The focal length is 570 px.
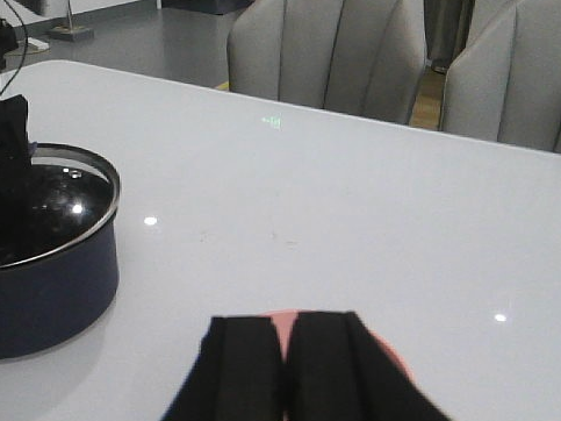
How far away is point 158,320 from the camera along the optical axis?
467 millimetres

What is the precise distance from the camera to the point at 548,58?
3.591 feet

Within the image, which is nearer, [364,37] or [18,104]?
[18,104]

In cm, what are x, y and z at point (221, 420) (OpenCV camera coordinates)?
(-0.7, 2.6, 7.2)

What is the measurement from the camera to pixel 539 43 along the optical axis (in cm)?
109.3

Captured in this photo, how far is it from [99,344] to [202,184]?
0.910 feet

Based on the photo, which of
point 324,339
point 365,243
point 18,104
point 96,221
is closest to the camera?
point 324,339

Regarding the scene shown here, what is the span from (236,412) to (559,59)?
3.914 feet

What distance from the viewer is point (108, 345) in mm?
440

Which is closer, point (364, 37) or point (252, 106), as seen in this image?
point (252, 106)

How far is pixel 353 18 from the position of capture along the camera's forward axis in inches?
49.54

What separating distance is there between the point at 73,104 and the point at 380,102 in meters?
0.63

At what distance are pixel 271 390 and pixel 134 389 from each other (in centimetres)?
35.7

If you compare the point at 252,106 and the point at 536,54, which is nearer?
the point at 252,106

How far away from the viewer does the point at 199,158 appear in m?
0.74

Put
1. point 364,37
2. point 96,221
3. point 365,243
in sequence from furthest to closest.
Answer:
point 364,37
point 365,243
point 96,221

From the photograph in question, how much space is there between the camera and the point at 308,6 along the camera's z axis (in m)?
1.28

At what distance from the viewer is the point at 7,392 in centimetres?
39.9

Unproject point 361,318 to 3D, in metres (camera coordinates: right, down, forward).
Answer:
(0.067, 0.089, 0.472)

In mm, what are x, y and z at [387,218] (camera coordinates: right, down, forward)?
(117, 8, 623)

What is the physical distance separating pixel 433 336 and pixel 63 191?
0.32m

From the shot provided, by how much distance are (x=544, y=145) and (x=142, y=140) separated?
798mm

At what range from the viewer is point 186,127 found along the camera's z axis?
82.8cm
